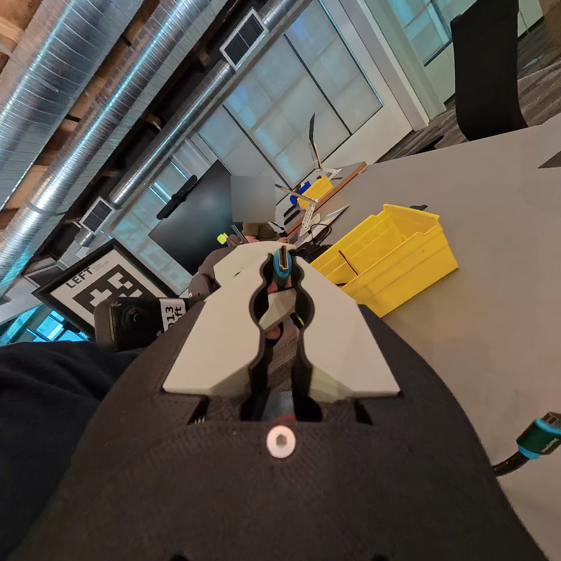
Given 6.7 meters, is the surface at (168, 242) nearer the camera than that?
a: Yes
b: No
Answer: a
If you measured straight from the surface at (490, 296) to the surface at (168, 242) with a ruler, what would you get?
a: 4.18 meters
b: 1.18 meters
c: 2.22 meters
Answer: a
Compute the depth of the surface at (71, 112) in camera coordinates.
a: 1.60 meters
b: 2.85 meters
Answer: b
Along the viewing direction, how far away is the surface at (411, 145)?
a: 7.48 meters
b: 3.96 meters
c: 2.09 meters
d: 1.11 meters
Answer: b
